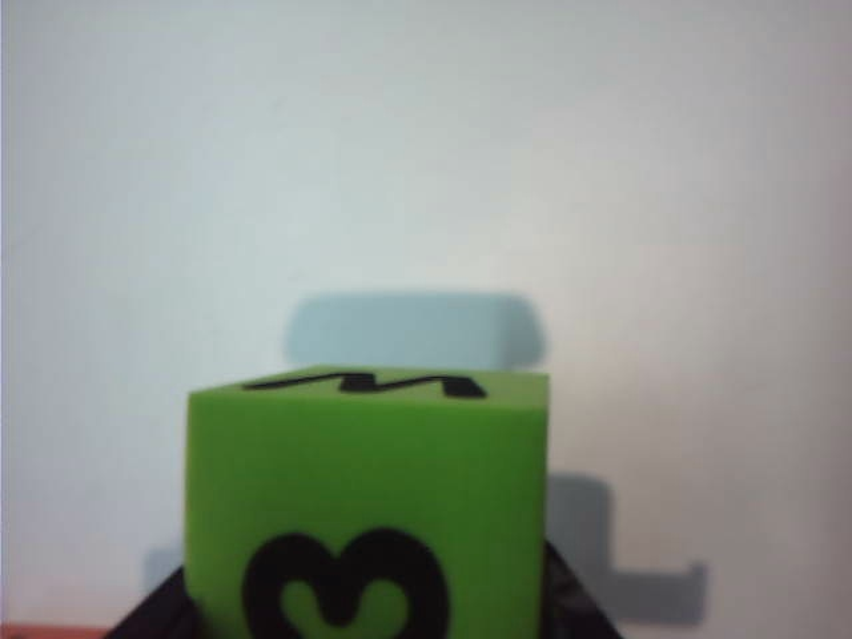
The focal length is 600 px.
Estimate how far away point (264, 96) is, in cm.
20.8
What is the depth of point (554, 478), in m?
0.197
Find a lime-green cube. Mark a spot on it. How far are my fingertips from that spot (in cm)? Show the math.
Where the fingertips would meet: pixel (378, 563), depth ~ 9.5 cm
Lime-green cube: pixel (365, 502), depth ~ 7.9 cm
Ahead = object depth - fingertip depth = 7.9 - 9.5 = -1.6 cm
Right of the fingertips ~ 0.0 cm
Down from the fingertips ~ -1.4 cm
Distance = sqrt(ahead**2 + right**2 + down**2) = sqrt((-1.6)**2 + 0.0**2 + (-1.4)**2) = 2.1 cm
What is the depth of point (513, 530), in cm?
7.8
